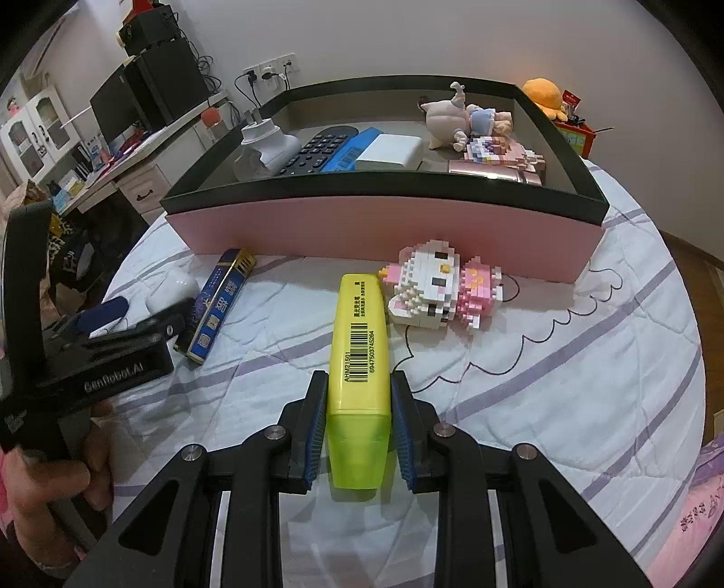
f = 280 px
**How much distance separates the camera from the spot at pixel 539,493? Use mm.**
46 mm

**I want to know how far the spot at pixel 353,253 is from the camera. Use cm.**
16 cm

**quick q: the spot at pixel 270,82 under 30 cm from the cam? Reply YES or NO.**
NO

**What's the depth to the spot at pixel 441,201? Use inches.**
4 in

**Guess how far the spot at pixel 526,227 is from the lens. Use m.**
0.11 m

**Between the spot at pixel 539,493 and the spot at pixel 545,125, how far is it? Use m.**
0.23 m

